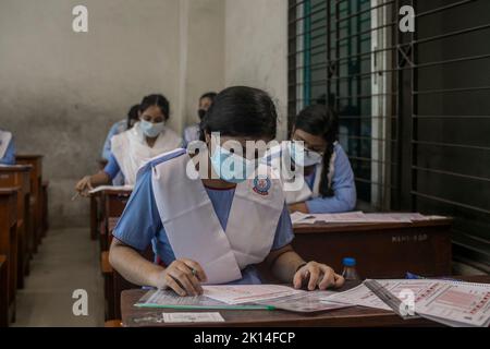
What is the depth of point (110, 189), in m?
3.889
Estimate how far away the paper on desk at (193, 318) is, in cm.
124.4
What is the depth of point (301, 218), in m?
2.863
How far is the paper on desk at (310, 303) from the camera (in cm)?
137.1
